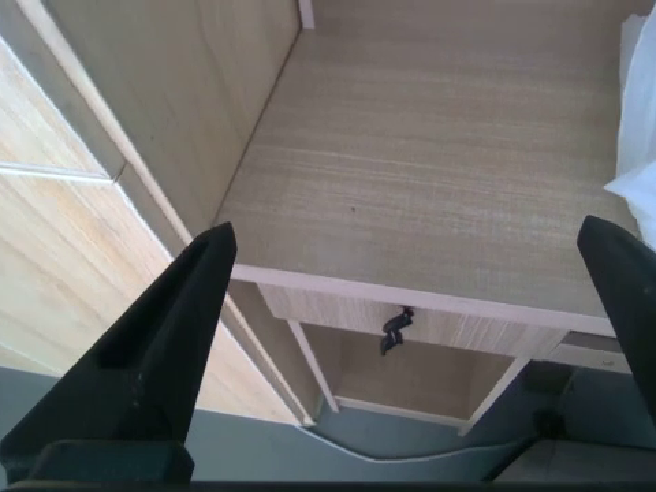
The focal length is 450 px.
Input: Tell me the distance from the viewpoint to the spot at pixel (302, 53).
Output: 504 mm
Input: Looking at this photo, what's the depth of the spot at pixel (533, 125)?
Output: 415 mm
Input: closer one? the spot at pixel (511, 138) / the spot at pixel (431, 38)
Output: the spot at pixel (511, 138)
Input: Compute the depth of the spot at pixel (260, 183) in camera coordinates.
Output: 409 mm
Input: please estimate depth for the spot at pixel (562, 189)
Output: 373 mm
